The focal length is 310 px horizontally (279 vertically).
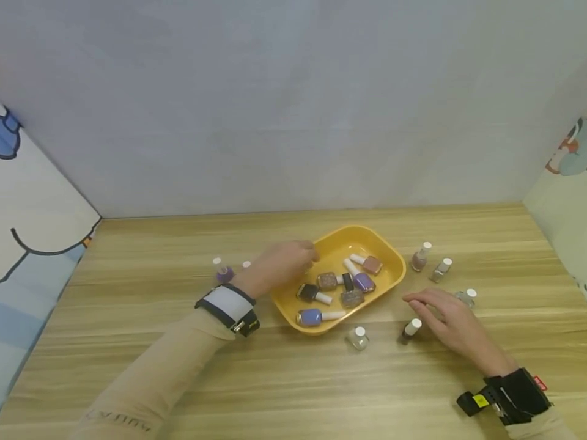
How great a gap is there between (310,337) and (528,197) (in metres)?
0.61

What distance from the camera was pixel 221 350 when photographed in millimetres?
539

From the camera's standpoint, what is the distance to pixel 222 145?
633 mm

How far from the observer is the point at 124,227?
0.74 metres

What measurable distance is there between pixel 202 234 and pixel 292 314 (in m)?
0.28

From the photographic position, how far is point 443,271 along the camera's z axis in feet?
1.86

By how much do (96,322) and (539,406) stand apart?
2.259 ft

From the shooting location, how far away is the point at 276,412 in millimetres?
462

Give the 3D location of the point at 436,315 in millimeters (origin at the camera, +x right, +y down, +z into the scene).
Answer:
(217, 161, 457)

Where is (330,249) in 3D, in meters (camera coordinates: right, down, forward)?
(0.076, 0.067, 0.641)

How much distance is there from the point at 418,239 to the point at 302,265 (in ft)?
0.99

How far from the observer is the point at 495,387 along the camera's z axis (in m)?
0.40

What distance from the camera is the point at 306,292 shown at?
592 millimetres

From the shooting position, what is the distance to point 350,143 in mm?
613

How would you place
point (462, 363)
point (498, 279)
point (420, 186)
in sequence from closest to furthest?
point (462, 363) → point (498, 279) → point (420, 186)

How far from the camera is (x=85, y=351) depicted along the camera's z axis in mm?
549

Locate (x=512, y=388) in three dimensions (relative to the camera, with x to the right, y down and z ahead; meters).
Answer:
(0.285, 0.244, 0.386)

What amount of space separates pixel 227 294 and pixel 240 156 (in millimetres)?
335

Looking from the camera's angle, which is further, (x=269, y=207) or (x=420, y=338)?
(x=269, y=207)

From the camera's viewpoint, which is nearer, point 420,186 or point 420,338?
point 420,338

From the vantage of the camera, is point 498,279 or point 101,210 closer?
point 498,279

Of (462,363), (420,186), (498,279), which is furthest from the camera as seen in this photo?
(420,186)

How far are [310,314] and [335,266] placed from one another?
11.6 cm
